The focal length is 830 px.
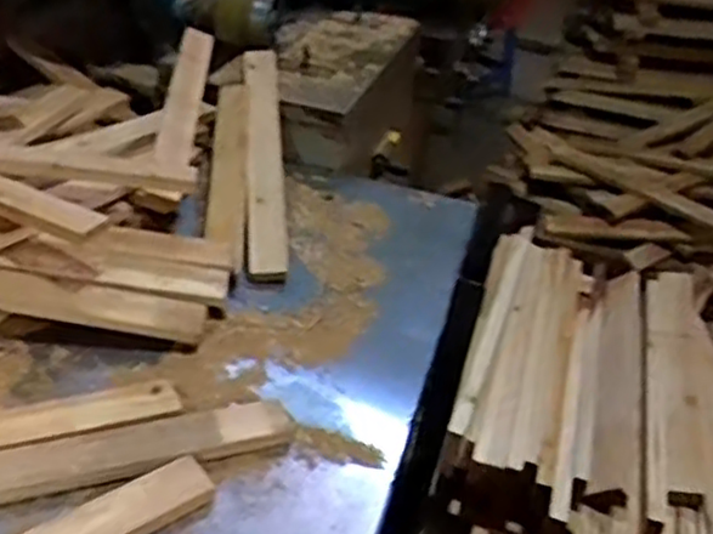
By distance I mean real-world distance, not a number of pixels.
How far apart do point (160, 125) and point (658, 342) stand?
835mm

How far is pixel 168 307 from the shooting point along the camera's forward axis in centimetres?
101.1

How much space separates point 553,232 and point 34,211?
1.768 m

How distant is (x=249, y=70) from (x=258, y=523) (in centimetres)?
94.7

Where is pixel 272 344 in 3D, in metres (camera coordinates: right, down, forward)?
(-0.106, 0.097, 1.039)

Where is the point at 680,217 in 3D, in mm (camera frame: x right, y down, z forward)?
(918, -139, 2390)

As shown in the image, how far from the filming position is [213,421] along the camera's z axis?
2.867 feet

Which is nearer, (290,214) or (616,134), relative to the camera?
(290,214)

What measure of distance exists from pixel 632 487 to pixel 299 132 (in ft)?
2.688

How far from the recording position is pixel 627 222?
2.351 m

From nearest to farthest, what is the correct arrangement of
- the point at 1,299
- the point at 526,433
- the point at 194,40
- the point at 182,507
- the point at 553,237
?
the point at 182,507 → the point at 1,299 → the point at 526,433 → the point at 194,40 → the point at 553,237

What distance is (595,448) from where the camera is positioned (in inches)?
42.50

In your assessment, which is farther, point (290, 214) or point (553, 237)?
point (553, 237)

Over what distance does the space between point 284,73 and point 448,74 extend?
2.181ft

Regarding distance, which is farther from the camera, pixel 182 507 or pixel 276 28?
pixel 276 28

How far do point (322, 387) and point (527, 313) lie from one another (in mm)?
413

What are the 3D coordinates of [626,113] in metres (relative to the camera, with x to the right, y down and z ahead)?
(0.896, -0.511, 2.798)

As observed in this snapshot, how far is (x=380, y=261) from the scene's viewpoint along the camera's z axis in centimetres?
127.4

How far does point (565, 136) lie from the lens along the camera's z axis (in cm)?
281.3

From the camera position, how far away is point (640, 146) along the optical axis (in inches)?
102.33

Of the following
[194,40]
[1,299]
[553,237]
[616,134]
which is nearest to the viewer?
[1,299]

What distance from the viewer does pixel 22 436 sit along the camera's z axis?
0.810m

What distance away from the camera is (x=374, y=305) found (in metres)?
1.157
